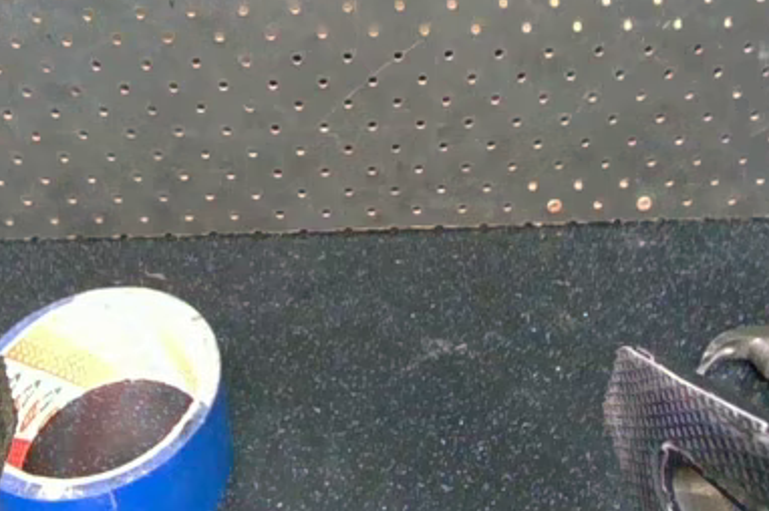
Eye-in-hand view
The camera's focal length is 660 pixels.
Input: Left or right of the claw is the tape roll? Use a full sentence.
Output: To line up with the tape roll, the gripper must shift left.
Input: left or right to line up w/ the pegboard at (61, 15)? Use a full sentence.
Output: To line up with the pegboard, the gripper must shift left.
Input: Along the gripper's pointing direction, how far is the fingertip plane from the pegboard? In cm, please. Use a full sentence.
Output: Looking down the gripper's axis, the fingertips are behind the pegboard by 25.1cm.
